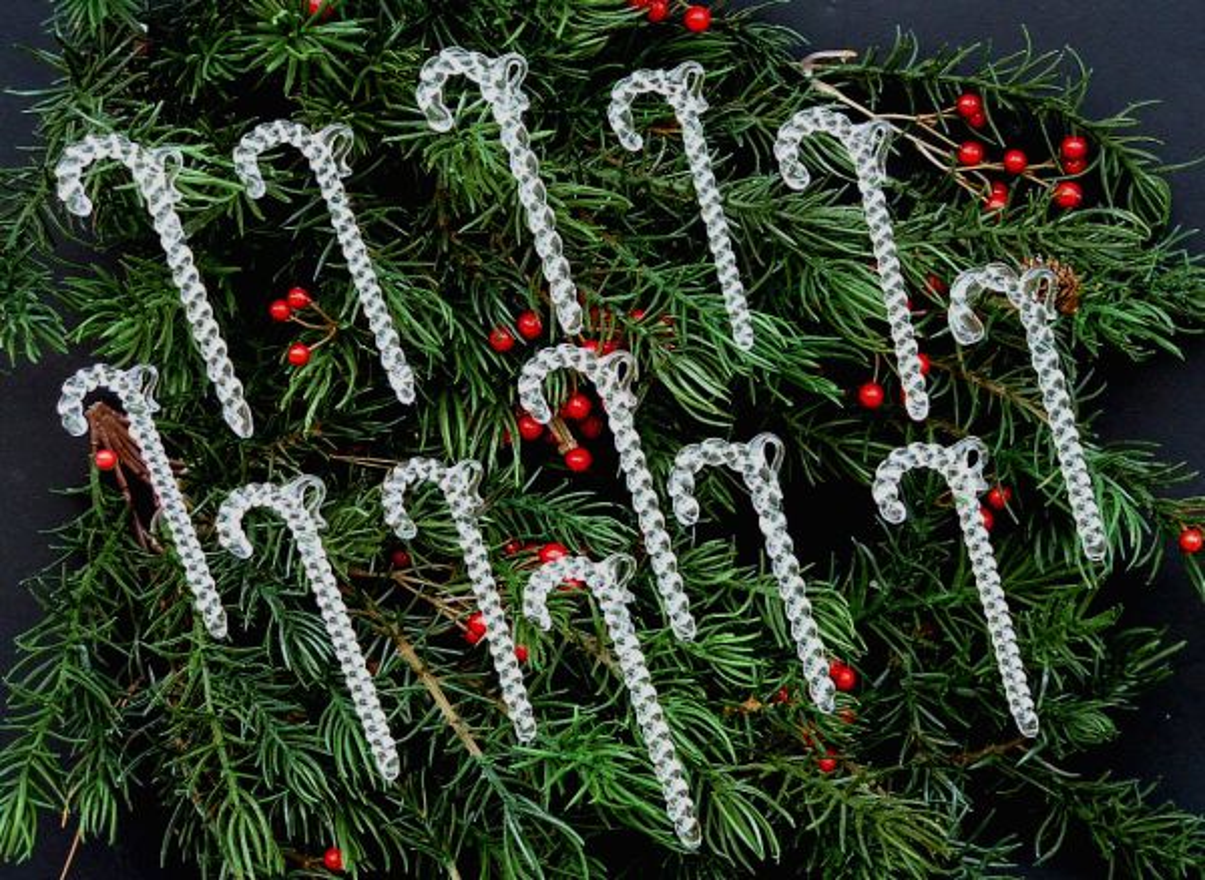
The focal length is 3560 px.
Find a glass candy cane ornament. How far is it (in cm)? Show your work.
Location: (878, 224)
Edge pixels: (822, 107), (926, 412)
Apparent span = sqrt((926 - 822)**2 + (412 - 107)**2) = 322 px
Real span ~ 10.6 cm
Depth = focal length * real span / apparent span = 3560 * 10.6 / 322 = 117.2 cm
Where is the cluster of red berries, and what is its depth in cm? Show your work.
Location: (1019, 159)
Edge pixels: (958, 113), (1083, 189)
Apparent span = sqrt((1083 - 958)**2 + (189 - 113)**2) = 146 px
Real span ~ 5.2 cm
Depth = focal length * real span / apparent span = 3560 * 5.2 / 146 = 126.8 cm
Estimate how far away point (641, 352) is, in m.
1.177
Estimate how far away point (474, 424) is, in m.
1.194
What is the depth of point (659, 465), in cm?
119.3
